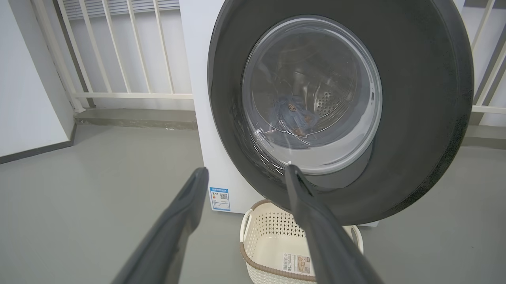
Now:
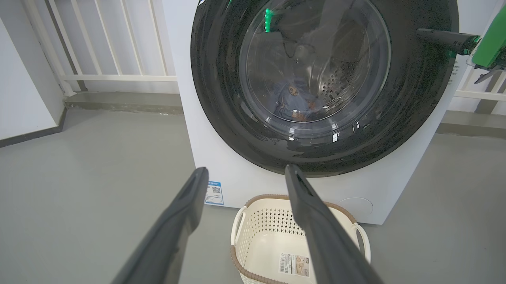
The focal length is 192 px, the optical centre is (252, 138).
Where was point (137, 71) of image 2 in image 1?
[146, 89]
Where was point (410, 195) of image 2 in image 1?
hidden
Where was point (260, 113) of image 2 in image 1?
[262, 127]
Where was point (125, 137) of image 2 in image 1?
[134, 151]
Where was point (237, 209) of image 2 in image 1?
[243, 213]
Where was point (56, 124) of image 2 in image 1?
[68, 139]
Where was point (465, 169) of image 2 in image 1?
[455, 175]
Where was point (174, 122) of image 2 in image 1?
[181, 136]
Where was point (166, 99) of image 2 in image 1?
[171, 115]
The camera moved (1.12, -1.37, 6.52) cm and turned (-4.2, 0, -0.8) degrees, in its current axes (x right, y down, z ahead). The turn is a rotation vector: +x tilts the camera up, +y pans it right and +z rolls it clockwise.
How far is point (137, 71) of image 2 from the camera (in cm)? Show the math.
Same point in image 1: (146, 89)
Lens distortion: small
Without the rotation = (146, 89) rotated by (4.2, 0, 0.8) degrees = (144, 72)
Shift in x = 144 - 137 = 7 px, too small to triangulate
Estimated depth ~ 124.5 cm
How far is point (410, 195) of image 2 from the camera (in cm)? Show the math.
Same point in image 1: hidden, so can't triangulate
Estimated depth ~ 66.5 cm
